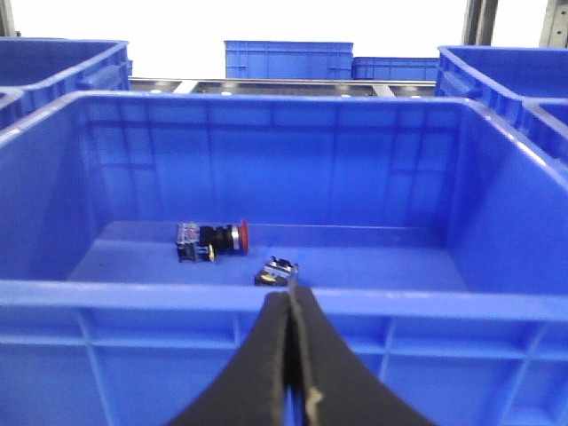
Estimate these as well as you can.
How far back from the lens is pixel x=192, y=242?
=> 46.4 centimeters
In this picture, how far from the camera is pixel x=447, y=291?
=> 43.6 centimeters
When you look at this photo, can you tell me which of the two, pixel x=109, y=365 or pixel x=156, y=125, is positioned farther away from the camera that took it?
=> pixel x=156, y=125
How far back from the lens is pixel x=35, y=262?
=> 38.9 centimeters
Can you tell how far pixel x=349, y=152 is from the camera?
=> 48.7 centimeters
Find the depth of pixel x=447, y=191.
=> 49.5 centimeters
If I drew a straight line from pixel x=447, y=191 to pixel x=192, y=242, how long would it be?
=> 28.9 centimeters
